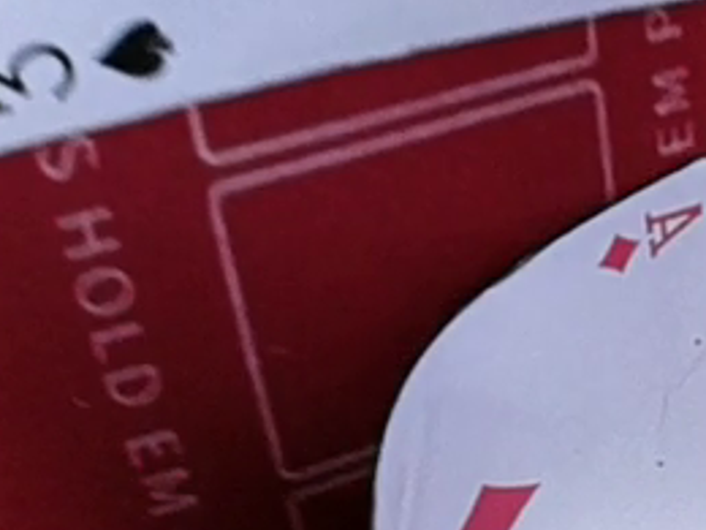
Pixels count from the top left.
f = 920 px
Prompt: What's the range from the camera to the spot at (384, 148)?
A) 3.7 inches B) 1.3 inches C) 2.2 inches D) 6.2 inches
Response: A

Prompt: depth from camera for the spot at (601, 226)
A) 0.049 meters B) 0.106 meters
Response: B

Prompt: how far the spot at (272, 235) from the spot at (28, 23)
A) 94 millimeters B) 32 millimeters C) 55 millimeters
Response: B

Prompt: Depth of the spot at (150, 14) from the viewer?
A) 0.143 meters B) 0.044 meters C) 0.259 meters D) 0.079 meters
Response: D

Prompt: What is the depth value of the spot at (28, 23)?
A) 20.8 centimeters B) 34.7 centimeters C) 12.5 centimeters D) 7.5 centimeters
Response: D

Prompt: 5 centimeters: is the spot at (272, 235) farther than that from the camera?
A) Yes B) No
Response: A

